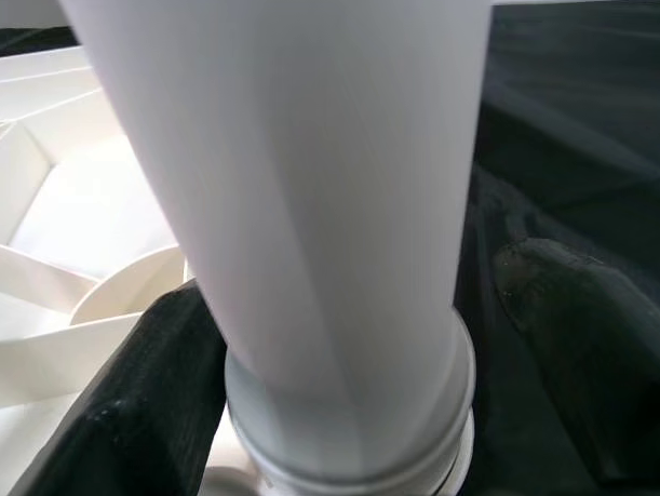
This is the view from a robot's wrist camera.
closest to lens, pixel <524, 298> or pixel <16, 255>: pixel <524, 298>
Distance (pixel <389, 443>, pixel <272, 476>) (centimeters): 2.1
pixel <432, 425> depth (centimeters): 6.6
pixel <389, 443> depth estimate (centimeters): 6.4
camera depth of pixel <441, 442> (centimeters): 6.7
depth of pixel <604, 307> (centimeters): 6.7
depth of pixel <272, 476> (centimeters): 7.2
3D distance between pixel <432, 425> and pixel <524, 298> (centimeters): 3.0
